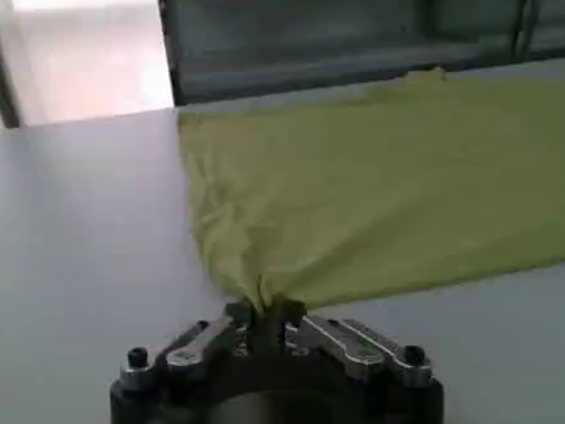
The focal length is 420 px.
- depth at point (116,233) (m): 0.308
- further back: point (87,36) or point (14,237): point (87,36)
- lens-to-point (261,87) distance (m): 1.264
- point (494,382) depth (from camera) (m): 0.189
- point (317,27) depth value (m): 1.484
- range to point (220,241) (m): 0.281
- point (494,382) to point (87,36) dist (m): 1.711
